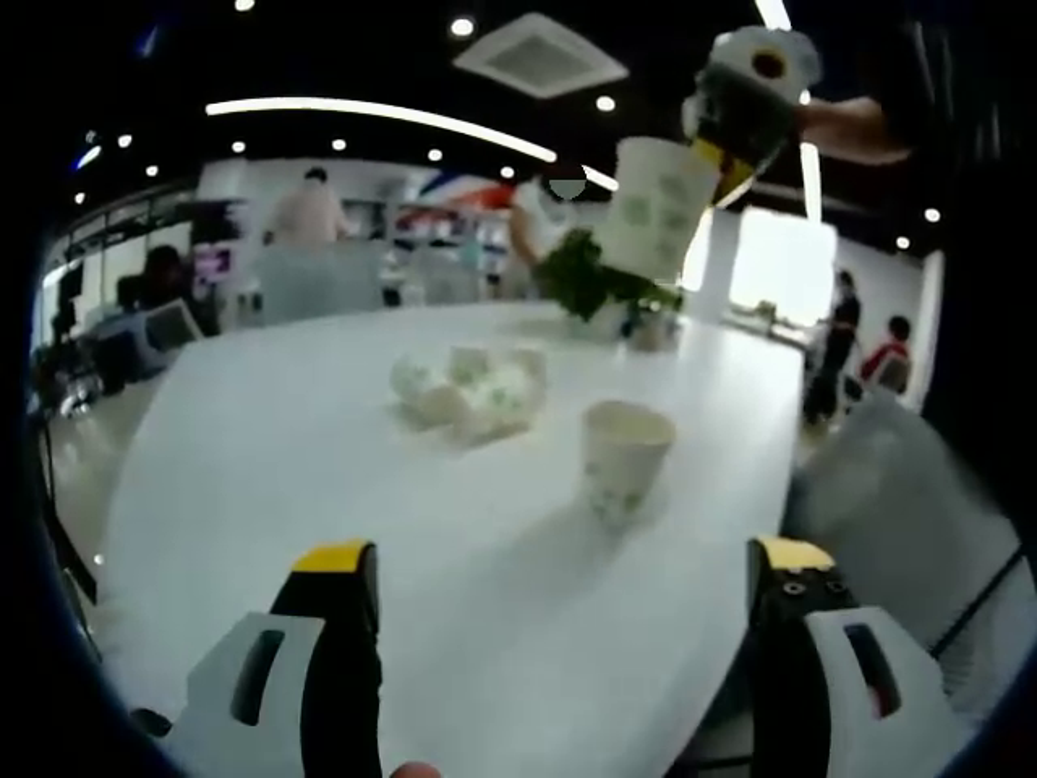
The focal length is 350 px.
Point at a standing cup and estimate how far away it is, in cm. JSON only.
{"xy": [626, 461], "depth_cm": 23.1}
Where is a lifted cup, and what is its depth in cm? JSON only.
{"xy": [661, 201], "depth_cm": 16.2}
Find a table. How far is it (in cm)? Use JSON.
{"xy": [260, 488], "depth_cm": 22.5}
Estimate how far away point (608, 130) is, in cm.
336.0
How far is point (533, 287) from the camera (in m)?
1.634
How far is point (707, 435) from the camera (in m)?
0.457
